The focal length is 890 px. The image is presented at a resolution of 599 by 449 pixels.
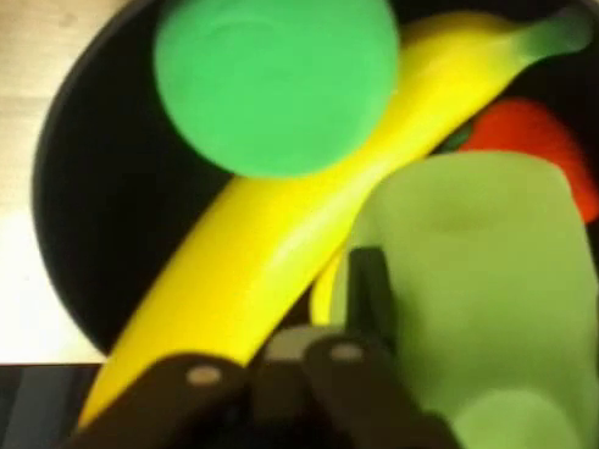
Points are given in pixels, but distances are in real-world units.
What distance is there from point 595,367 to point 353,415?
0.052 m

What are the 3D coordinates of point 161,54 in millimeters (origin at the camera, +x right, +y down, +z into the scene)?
(-32, -40, 216)

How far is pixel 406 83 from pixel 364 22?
0.043m

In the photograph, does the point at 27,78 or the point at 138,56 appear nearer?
the point at 138,56

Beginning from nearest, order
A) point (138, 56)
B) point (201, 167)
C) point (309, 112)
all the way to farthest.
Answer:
point (309, 112), point (138, 56), point (201, 167)

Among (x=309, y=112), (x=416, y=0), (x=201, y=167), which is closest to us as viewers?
(x=309, y=112)

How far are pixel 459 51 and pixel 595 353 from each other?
0.420 ft

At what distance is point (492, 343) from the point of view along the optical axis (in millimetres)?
136

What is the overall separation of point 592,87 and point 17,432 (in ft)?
3.493

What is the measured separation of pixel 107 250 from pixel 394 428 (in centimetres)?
18.4

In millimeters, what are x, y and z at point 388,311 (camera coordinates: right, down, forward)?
(14, 14, 143)

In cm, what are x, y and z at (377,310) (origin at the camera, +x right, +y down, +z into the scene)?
(1.3, 1.4, 14.3)

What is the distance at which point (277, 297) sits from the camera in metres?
0.258

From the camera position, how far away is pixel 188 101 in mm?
214

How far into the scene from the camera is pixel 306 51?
0.666ft

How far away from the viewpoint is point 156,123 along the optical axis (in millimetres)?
279

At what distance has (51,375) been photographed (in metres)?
1.257

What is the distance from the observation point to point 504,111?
26.1cm

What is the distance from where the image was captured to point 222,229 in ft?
0.839

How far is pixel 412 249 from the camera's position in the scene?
148 millimetres

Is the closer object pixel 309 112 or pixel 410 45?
pixel 309 112

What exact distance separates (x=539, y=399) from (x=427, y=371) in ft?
0.057
